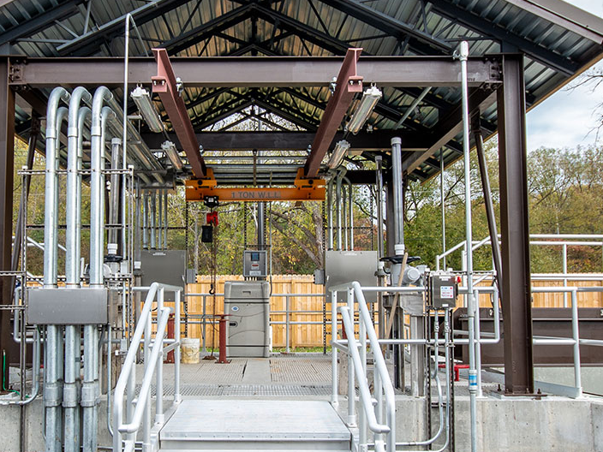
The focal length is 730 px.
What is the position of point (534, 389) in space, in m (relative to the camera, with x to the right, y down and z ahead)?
(2.57, 1.81, 8.30)

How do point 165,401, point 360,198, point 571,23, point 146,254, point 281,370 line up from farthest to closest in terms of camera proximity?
1. point 360,198
2. point 146,254
3. point 281,370
4. point 571,23
5. point 165,401

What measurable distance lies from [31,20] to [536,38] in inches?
236

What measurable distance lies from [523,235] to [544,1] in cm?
261

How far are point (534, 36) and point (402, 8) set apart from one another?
5.97 feet

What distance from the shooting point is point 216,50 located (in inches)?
504

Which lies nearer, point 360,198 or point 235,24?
point 235,24

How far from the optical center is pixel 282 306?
20.5m

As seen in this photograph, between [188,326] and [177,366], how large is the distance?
311 inches

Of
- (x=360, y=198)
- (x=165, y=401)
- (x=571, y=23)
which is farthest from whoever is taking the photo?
(x=360, y=198)

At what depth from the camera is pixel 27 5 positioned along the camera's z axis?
8.30m

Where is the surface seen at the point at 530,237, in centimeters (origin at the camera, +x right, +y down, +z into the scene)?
(292, 14, 955)

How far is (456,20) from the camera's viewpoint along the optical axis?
346 inches

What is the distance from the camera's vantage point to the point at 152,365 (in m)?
4.88

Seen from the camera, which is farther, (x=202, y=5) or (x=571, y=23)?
(x=202, y=5)

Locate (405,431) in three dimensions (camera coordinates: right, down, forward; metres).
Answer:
(1.05, 2.10, 7.58)

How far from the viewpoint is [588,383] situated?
53.2 ft

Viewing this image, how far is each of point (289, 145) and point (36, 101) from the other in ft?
14.2

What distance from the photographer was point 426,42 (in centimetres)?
932

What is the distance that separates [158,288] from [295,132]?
6.19 m

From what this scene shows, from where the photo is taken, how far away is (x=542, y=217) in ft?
111

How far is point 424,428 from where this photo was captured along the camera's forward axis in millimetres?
7486

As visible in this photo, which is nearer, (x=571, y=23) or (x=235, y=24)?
(x=571, y=23)
